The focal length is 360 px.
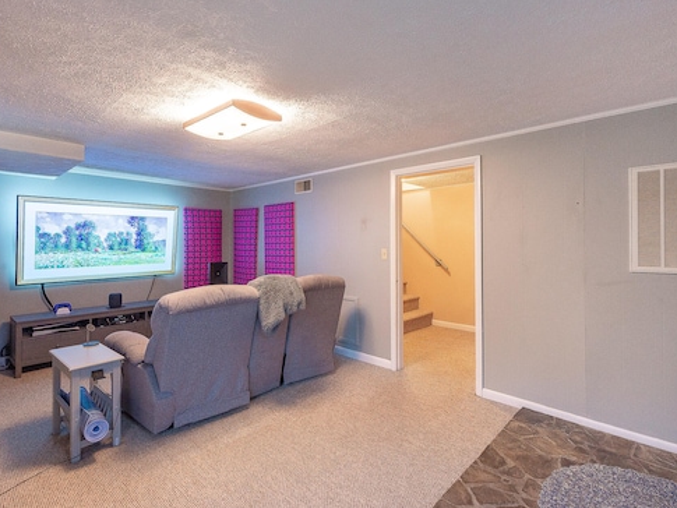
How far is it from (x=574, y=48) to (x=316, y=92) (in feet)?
4.24

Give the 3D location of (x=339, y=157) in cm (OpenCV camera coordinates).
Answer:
(2, -101, 372)

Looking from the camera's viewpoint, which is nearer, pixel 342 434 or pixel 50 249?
pixel 342 434

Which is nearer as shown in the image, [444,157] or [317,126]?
[317,126]

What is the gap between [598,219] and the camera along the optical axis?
2.53 m

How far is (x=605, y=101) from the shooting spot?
2244 millimetres

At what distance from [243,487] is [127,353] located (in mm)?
1283

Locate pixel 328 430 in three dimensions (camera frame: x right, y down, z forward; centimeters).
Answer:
(-7, 122, 259)

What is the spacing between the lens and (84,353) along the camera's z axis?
95.4 inches

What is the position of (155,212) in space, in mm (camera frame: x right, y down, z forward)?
(-2461, -568, 4884)

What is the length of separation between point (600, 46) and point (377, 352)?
3.19 meters

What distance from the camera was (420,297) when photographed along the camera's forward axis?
20.0 feet

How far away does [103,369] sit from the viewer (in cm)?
228

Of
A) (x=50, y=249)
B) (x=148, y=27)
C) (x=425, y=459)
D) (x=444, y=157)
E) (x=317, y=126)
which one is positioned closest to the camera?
(x=148, y=27)

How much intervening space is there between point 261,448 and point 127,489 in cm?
73

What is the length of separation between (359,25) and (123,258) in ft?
14.3

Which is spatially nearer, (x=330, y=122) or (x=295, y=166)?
(x=330, y=122)

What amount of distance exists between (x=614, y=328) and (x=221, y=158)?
12.0 ft

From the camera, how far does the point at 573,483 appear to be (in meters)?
2.04

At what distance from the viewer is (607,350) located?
2.53 metres

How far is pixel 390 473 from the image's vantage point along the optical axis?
2125 millimetres

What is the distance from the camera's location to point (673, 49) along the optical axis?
1627 mm

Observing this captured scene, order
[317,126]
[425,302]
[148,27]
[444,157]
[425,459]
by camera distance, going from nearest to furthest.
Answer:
[148,27] < [425,459] < [317,126] < [444,157] < [425,302]
